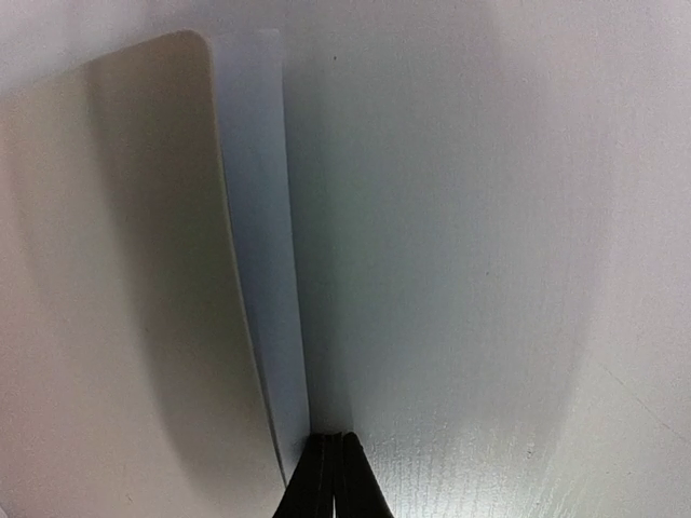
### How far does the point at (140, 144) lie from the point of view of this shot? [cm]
7.6 cm

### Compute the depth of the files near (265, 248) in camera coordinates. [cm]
7.8 cm

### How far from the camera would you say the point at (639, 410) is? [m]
0.077 m

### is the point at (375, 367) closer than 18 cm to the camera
Yes

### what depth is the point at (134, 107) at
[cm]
7.7 cm

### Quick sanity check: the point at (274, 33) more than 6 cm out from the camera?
Yes

